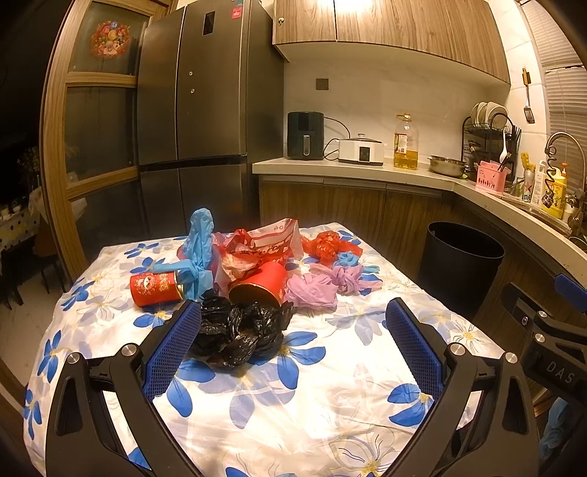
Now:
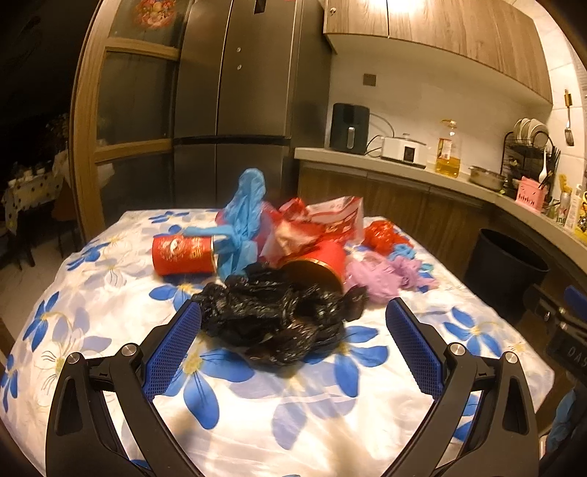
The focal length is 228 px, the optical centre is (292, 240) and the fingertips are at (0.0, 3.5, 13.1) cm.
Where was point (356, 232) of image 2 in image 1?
[294, 250]
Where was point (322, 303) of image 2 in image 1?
[259, 318]
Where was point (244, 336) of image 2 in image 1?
[204, 348]
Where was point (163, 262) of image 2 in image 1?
[140, 295]
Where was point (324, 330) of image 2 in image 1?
[263, 338]
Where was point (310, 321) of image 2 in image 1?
[251, 332]
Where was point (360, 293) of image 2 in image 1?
[287, 308]
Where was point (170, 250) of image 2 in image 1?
[144, 286]
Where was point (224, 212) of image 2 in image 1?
[183, 248]
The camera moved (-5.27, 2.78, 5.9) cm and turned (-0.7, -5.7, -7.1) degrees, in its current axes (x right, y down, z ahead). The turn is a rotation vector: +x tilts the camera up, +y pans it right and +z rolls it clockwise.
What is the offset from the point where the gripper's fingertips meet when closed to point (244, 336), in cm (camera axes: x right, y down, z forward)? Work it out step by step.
Same point in image 1: (204, 348)
Lens distortion: too large to triangulate
Depth ≈ 18.1 cm
Right of the camera ≈ -4.1 cm
Down from the camera ≈ 8.3 cm
Offset = (right, down, depth) − fingertips = (-4.1, 8.3, 18.1) − (0.0, 3.5, 13.1) = (-4.1, 4.8, 5.0) cm
Would closing now pinch that exact spot? no
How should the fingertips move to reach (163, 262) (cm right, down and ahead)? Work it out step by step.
Same point in image 1: (140, 295)
Lens distortion: too large to triangulate
Depth ≈ 24.9 cm
Right of the camera ≈ -16.0 cm
Down from the camera ≈ 2.7 cm
Offset = (right, down, depth) − fingertips = (-16.0, 2.7, 24.9) − (0.0, 3.5, 13.1) = (-16.0, -0.8, 11.8) cm
Would closing now pinch that exact spot? no
